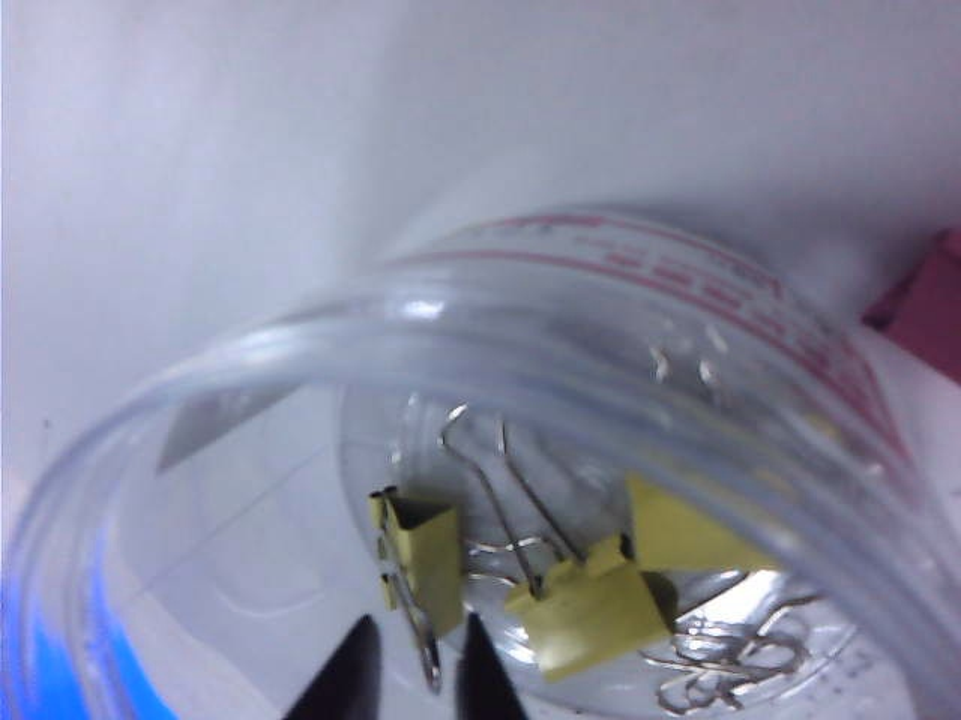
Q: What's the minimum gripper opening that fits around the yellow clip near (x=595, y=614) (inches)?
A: 0.9 inches or so.
